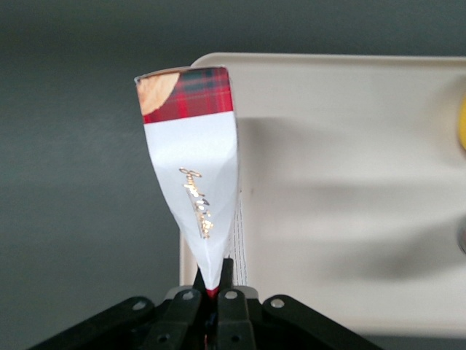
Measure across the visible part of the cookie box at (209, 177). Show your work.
True size ≈ 3.4 cm
Opposite edges: (160, 187), (237, 172)
Size in the image = √((237 − 160)² + (187 − 172)²) = 78 px
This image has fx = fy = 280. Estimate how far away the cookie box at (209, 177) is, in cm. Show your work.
Depth = focal length × true size / size in the image = 280 × 3.4 / 78 = 12.2 cm
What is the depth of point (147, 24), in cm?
27.5
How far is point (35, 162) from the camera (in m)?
0.286
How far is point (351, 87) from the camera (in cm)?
27.5
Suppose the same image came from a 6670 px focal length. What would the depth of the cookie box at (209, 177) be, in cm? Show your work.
Depth = focal length × true size / size in the image = 6670 × 3.4 / 78 = 290.7 cm
